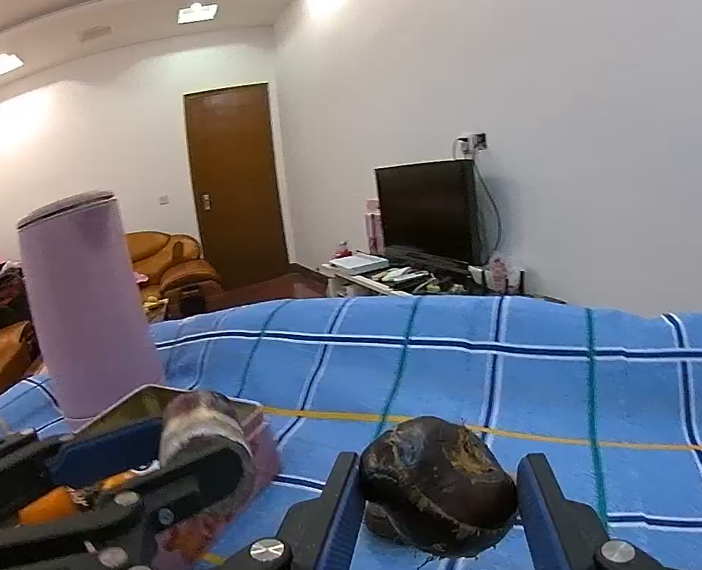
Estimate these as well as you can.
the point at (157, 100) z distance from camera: 3876 mm
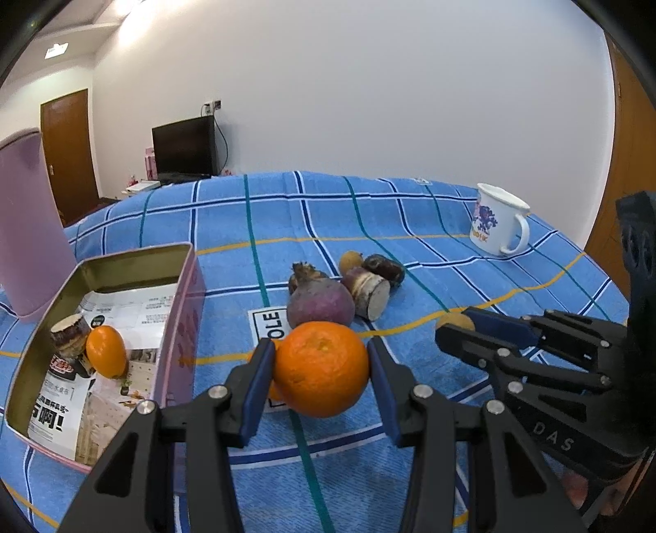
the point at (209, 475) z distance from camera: 42 mm
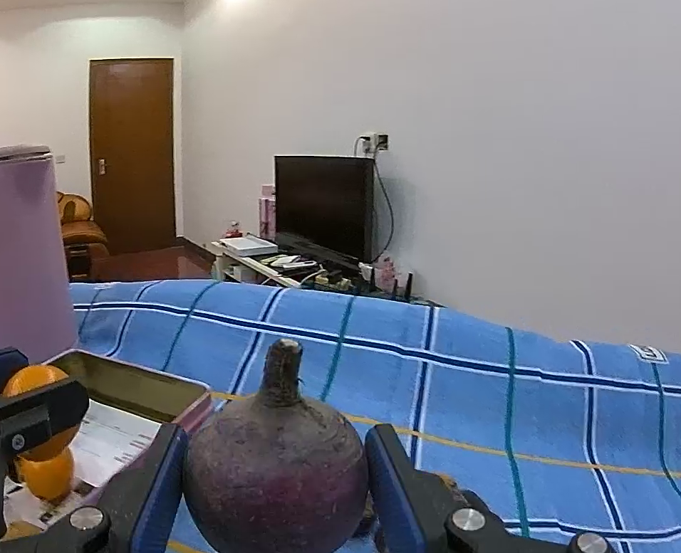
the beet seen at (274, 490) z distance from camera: 85 mm
